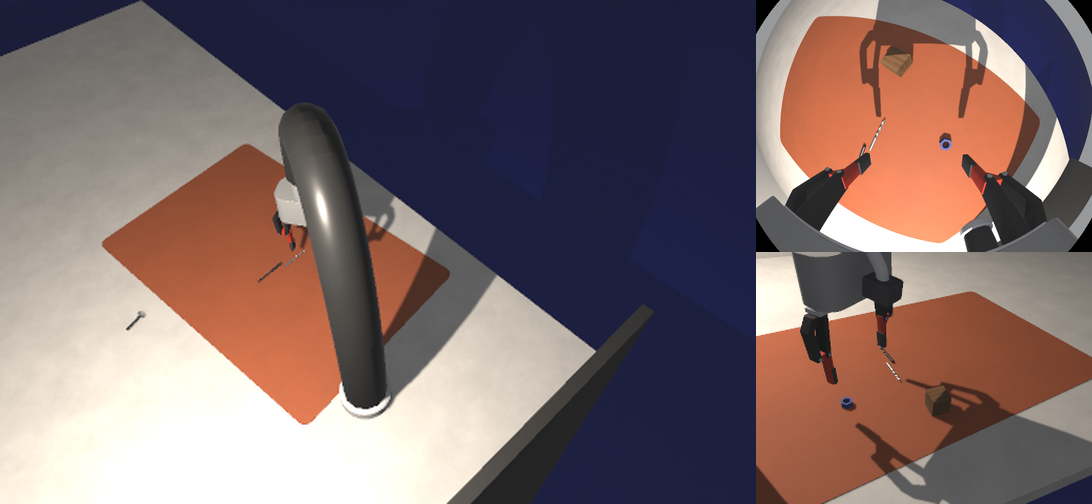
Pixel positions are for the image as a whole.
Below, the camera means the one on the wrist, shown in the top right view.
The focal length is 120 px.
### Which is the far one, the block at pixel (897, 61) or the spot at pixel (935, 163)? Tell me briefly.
The more distant is the spot at pixel (935, 163).

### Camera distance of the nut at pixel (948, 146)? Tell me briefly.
Close to 17.2 cm.

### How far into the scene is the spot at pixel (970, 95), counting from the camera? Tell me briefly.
Looks like 16.4 cm.

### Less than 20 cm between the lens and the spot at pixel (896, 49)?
Yes.

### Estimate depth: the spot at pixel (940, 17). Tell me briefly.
Looks like 14.3 cm.

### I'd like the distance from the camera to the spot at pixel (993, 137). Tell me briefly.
It's roughly 17.3 cm from the lens.

